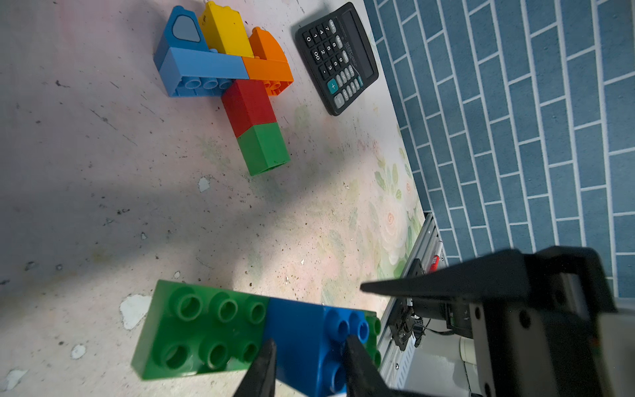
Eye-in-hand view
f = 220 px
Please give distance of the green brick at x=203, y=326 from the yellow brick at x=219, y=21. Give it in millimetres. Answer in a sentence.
The green brick at x=203, y=326 and the yellow brick at x=219, y=21 sit about 223 mm from each other.
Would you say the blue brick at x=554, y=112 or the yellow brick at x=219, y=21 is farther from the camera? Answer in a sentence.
Looking at the blue brick at x=554, y=112 and the yellow brick at x=219, y=21, the one further back is the blue brick.
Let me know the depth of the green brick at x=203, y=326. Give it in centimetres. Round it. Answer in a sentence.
The green brick at x=203, y=326 sits 9 cm from the camera.
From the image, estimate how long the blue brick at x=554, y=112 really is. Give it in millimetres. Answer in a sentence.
The real-world length of the blue brick at x=554, y=112 comes to approximately 116 mm.
